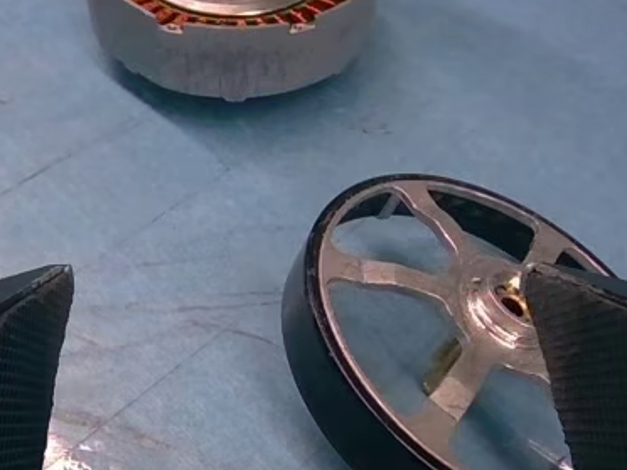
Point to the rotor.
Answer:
(342, 388)

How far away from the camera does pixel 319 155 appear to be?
20.0 cm

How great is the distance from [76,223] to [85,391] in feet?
0.16

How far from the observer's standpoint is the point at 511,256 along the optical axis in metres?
0.17

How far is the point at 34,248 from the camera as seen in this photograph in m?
0.17

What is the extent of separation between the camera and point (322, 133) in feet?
0.68

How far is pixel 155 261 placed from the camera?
170 millimetres

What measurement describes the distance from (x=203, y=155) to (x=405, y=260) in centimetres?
6.6

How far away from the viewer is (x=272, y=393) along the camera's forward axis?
6.01 inches

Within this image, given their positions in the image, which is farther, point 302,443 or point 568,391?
point 302,443

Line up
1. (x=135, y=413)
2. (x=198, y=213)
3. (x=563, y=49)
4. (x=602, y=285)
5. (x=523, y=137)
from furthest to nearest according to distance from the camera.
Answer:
(x=563, y=49)
(x=523, y=137)
(x=198, y=213)
(x=135, y=413)
(x=602, y=285)

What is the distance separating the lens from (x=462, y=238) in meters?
0.15

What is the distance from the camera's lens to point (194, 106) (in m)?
0.21

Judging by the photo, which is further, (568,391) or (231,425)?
(231,425)

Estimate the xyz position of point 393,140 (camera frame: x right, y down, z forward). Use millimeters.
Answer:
(24, -29, 208)

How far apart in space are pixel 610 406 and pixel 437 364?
0.175ft

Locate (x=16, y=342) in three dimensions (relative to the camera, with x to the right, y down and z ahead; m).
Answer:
(-0.035, 0.013, 0.076)

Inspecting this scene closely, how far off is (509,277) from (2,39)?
182mm
